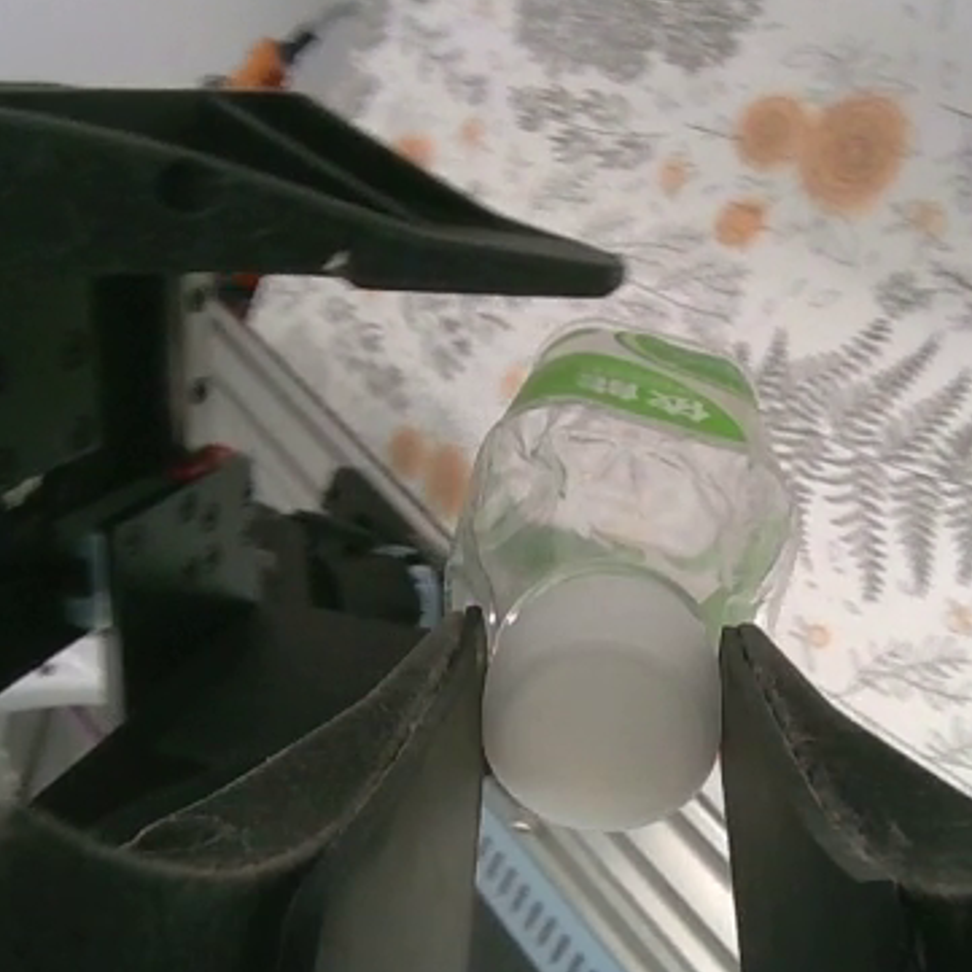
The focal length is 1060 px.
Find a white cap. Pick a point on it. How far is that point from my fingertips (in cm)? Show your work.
Where the fingertips would meet: pixel (606, 638), depth ≈ 14.9 cm
White cap: pixel (604, 679), depth ≈ 13.4 cm
Forward = object depth − fingertip depth = 13.4 − 14.9 = -1.5 cm
Right of the fingertips ≈ 0.0 cm
Down from the fingertips ≈ 0.3 cm
Straight-line distance = √(forward² + right² + down²) = √((-1.5)² + 0.0² + 0.3²) = 1.5 cm
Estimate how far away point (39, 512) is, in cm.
19.8
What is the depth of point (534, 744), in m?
0.135
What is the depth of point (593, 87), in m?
0.504
